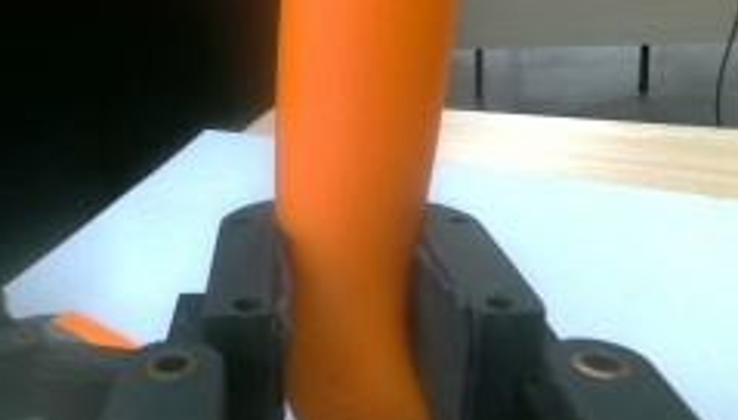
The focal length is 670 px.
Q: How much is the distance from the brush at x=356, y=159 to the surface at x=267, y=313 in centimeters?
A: My estimate is 2.5 cm.
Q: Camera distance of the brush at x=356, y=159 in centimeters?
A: Its depth is about 8.7 cm.
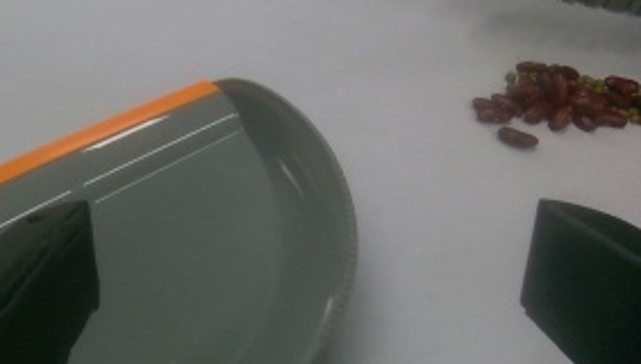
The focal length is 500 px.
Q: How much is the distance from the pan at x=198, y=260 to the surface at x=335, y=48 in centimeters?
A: My estimate is 15.0 cm.
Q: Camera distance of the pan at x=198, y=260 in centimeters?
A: Its depth is about 17.4 cm.
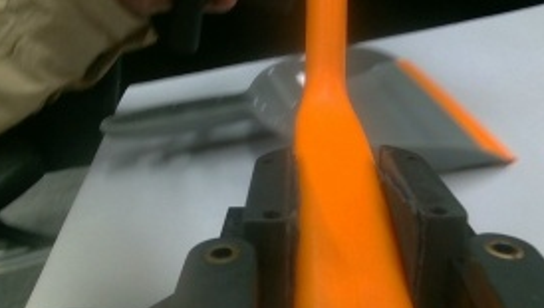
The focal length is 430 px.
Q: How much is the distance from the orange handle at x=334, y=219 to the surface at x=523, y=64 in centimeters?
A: My estimate is 35.5 cm.
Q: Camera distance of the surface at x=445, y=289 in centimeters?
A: Its depth is about 7.3 cm.
